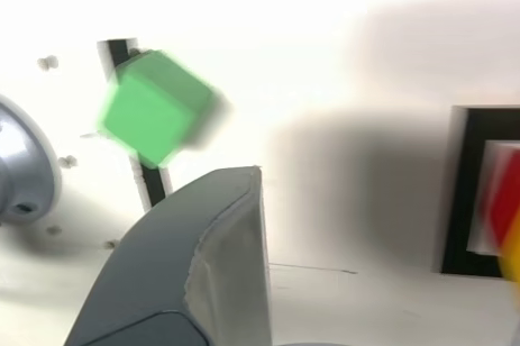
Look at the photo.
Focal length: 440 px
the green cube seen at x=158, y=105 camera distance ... 21.2 cm
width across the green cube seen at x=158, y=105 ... 4.4 cm
